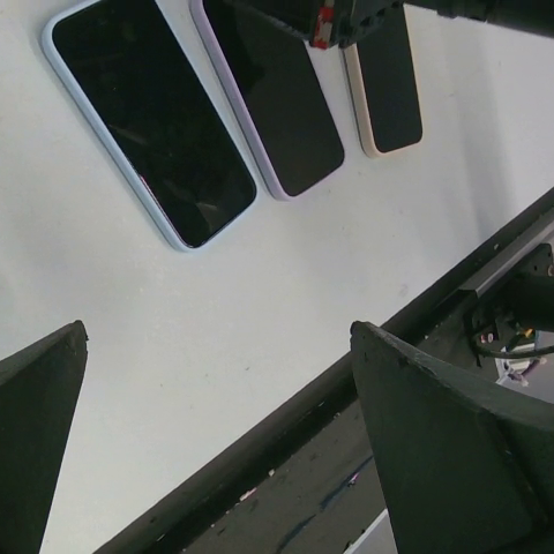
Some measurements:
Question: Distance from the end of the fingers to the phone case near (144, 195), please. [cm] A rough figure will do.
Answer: 14 cm

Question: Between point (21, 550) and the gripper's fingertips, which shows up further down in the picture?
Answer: point (21, 550)

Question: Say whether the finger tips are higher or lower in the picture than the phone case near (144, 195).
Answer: lower

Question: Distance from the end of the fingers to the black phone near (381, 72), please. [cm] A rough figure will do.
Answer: 32 cm

